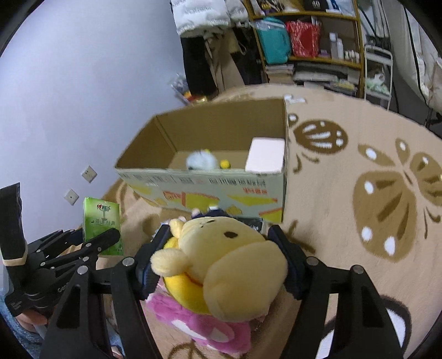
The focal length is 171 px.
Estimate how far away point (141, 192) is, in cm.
26.2
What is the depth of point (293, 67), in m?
0.842
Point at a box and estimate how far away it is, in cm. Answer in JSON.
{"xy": [210, 190], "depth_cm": 19.1}
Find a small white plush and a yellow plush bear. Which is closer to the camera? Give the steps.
Small white plush: at (200, 160), depth ≈ 27.7 cm
Yellow plush bear: at (221, 262), depth ≈ 6.5 cm
Compare the depths: 6.5 < 27.7
Closer to the camera: yellow plush bear
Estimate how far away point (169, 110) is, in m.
1.190
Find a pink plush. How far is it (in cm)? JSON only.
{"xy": [199, 323], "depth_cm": 12.0}
